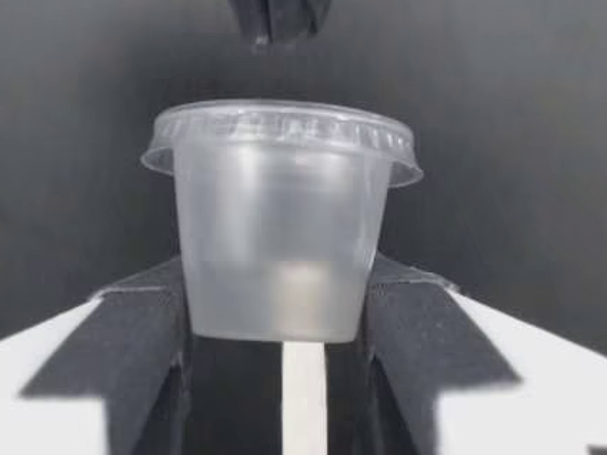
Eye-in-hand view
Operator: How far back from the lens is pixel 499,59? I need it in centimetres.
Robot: 20.8 cm
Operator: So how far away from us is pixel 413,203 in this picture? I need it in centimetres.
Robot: 19.6 cm
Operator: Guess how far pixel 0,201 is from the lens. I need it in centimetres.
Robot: 19.7 cm
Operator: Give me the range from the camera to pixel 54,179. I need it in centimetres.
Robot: 19.8 cm
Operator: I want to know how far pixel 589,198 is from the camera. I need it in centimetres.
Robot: 19.6 cm
